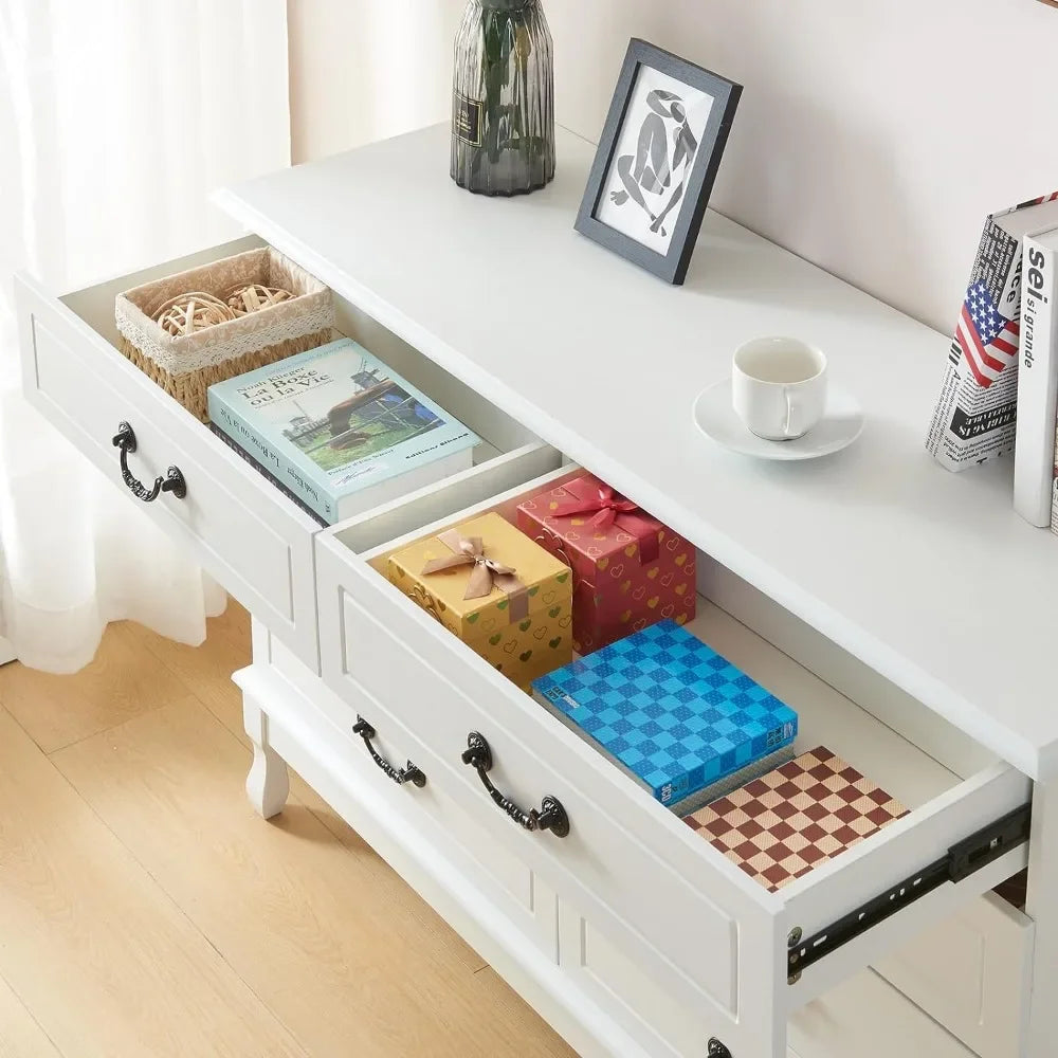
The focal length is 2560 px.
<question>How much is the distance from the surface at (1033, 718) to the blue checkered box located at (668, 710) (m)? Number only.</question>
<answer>0.35</answer>
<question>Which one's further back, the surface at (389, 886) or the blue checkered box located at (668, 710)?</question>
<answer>surface at (389, 886)</answer>
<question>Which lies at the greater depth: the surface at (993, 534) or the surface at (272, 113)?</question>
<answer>surface at (272, 113)</answer>
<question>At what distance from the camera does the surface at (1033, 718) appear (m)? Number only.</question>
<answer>1.78</answer>
